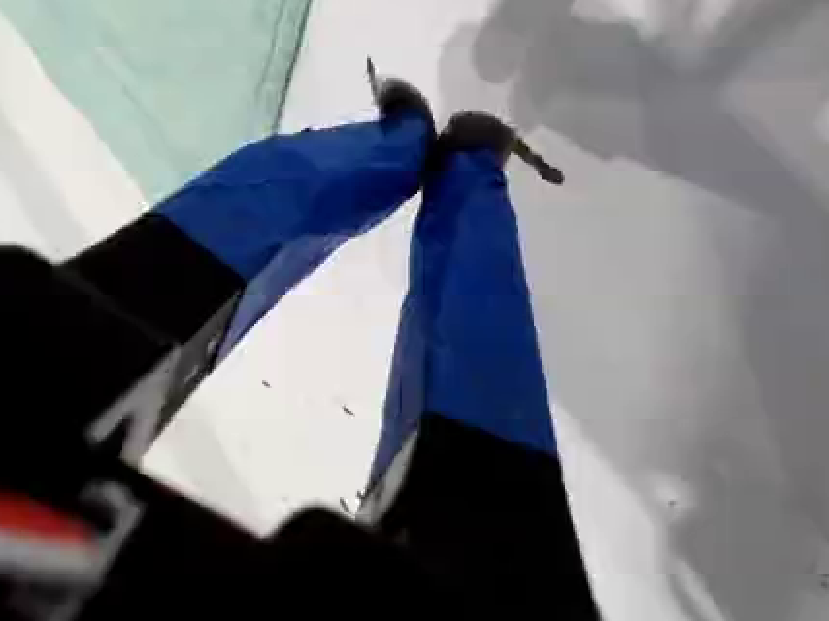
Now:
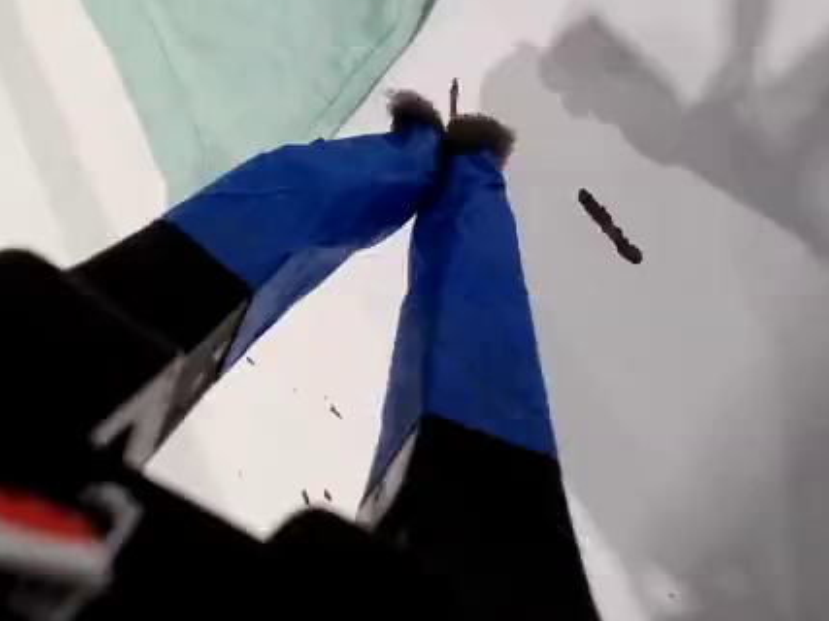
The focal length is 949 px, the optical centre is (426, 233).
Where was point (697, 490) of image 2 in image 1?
[664, 376]
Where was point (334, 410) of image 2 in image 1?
[346, 409]
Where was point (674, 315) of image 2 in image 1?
[596, 207]
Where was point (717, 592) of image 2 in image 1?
[709, 476]
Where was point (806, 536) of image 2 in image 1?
[771, 389]
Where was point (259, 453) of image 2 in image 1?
[287, 476]
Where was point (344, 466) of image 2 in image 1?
[361, 464]
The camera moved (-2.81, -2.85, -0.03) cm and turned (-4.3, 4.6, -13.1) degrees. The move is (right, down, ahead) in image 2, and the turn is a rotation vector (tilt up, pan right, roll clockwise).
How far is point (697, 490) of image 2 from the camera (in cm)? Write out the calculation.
Match in image 1: (664, 376)
Lens distortion: small
Without the rotation = (664, 376) rotated by (4.3, -4.6, 13.1) degrees = (554, 343)
Parallax in y = 343 - 490 = -147 px
Pixels from centre = 343 - 233 = 110 px
Depth = (focal length · move down - pixels from centre · move ahead) / parallax = (949 · (-2.85) - 110 · (-0.03)) / (-147) = (-2704.65 - (-3.3)) / (-147) = -2701.35 / (-147) = 18.4 cm
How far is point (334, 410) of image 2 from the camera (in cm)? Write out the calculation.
Match in image 1: (346, 409)
Lens distortion: small
Without the rotation = (346, 409) rotated by (4.3, -4.6, 13.1) degrees = (240, 307)
Parallax in y = 307 - 410 = -103 px
Pixels from centre = 307 - 233 = 74 px
Depth = (focal length · move down - pixels from centre · move ahead) / parallax = (949 · (-2.85) - 74 · (-0.03)) / (-103) = (-2704.65 - (-2.22)) / (-103) = -2702.43 / (-103) = 26.2 cm
